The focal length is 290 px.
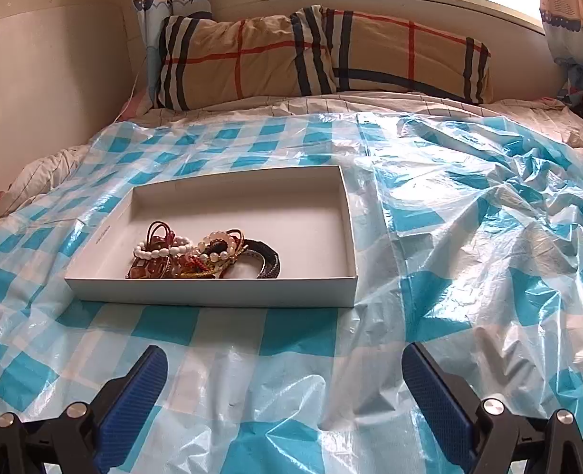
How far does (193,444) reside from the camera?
0.134 meters

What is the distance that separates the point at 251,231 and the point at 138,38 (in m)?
1.301

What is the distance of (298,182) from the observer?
14.11 inches

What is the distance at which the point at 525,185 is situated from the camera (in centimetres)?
34.1

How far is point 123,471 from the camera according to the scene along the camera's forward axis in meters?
0.105

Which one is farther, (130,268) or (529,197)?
(529,197)

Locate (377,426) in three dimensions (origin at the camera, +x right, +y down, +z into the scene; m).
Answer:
(0.051, 0.107, 0.137)

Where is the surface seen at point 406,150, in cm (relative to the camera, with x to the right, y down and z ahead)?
(20.4, -15.6, 47.6)

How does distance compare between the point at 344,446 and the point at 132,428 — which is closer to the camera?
the point at 132,428

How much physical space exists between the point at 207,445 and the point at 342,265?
18.8 cm

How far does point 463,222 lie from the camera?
0.813 feet

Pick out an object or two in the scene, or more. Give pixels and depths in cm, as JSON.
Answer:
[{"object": "shallow white box", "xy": [207, 292], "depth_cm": 22.6}]

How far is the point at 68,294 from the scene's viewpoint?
0.257 metres

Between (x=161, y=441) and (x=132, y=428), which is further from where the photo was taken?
(x=161, y=441)

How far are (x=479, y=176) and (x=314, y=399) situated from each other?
36.1 cm

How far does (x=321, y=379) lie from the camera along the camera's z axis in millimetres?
174

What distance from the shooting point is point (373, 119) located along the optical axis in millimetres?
646

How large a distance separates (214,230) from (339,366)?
0.691ft
